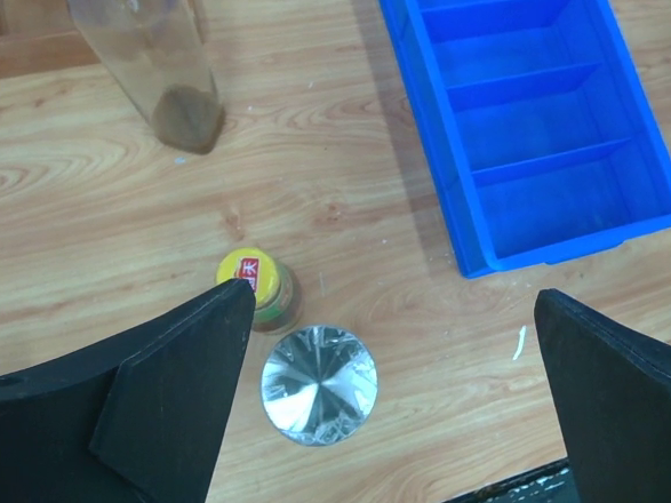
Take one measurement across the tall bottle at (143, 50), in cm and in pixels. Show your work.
Physical size ≈ 6.7 cm
Endpoints: (112, 73), (192, 15)
Apparent size = √((192 − 112)² + (73 − 15)²) = 99 px
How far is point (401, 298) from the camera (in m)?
0.461
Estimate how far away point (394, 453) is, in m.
0.430
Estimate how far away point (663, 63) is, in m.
0.571
